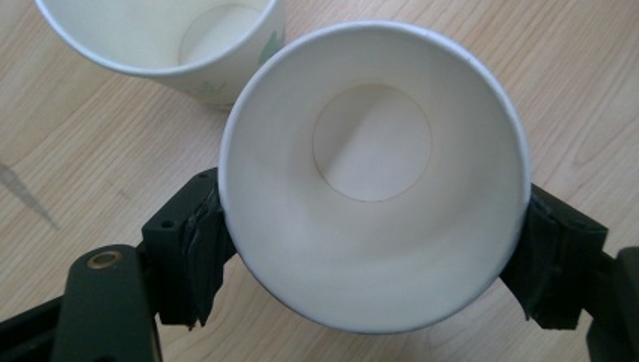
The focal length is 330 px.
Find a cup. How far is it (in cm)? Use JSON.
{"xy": [373, 172], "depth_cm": 14.2}
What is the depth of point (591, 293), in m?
0.068
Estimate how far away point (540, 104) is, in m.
0.163
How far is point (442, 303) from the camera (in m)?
0.081
